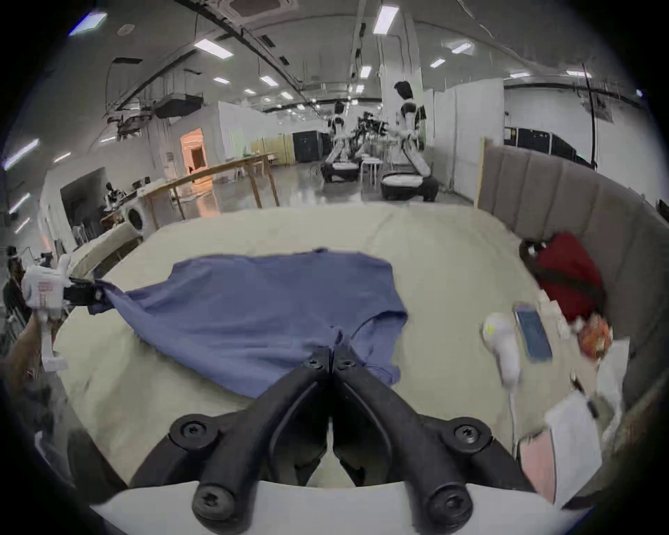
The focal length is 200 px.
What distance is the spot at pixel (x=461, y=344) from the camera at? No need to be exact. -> 27 centimetres
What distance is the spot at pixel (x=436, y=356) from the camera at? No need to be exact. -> 26 centimetres
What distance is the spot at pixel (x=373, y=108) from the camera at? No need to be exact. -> 528 centimetres
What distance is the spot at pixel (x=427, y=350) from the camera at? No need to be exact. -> 27 centimetres
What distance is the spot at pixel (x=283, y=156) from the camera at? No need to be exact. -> 650 centimetres
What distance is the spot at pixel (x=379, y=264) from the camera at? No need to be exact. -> 42 centimetres
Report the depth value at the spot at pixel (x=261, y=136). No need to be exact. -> 599 centimetres
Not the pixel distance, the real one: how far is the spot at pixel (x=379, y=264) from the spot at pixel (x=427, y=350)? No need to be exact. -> 21 centimetres
